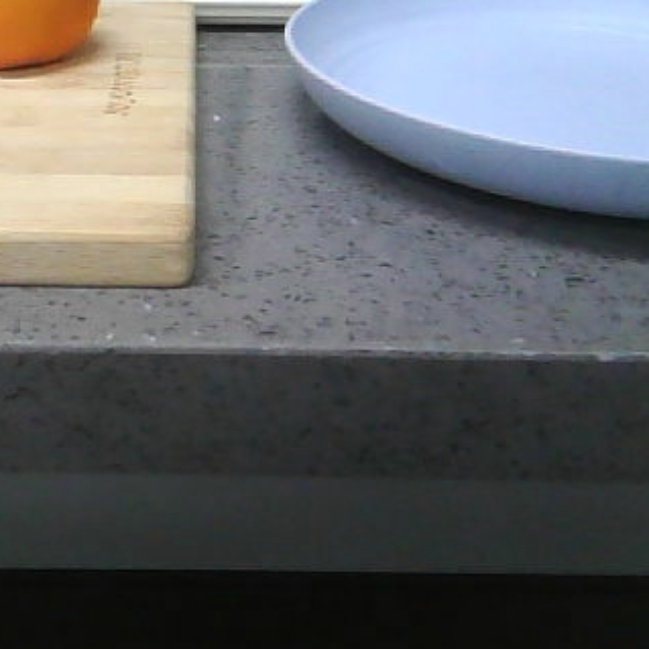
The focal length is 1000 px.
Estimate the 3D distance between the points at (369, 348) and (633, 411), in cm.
6.9
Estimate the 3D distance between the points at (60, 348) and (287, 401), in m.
0.06
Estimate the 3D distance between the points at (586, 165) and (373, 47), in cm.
17.1
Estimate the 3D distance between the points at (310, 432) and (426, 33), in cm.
24.8
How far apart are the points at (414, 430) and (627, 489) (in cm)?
7.9
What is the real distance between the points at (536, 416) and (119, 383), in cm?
10.4
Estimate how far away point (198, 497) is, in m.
0.29
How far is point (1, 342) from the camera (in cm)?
24.5
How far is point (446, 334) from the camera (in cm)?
24.6
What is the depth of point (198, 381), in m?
0.25
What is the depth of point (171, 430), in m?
0.25
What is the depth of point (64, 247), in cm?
26.3
